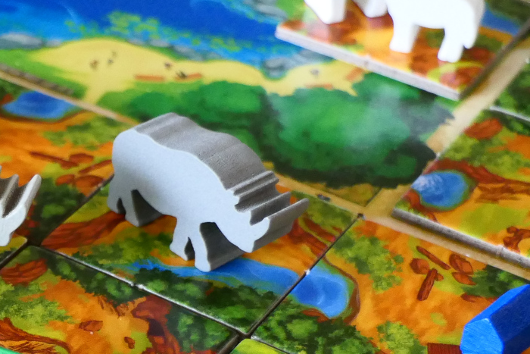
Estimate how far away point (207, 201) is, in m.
0.303
